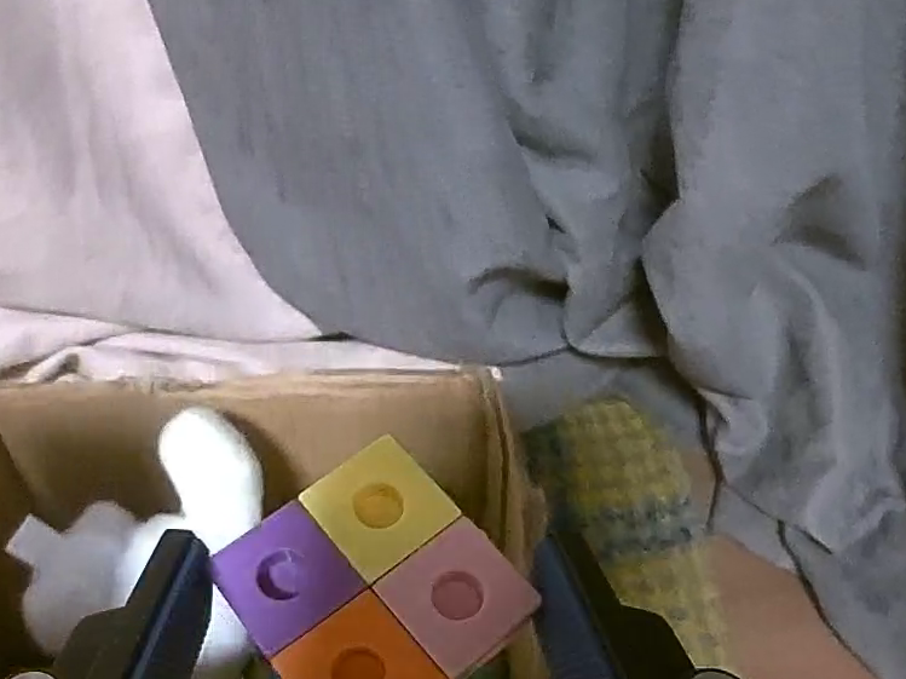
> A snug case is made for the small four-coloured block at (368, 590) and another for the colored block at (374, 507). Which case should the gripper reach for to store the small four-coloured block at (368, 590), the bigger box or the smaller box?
The bigger box
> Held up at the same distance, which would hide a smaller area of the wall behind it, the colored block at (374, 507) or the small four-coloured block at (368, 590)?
The colored block
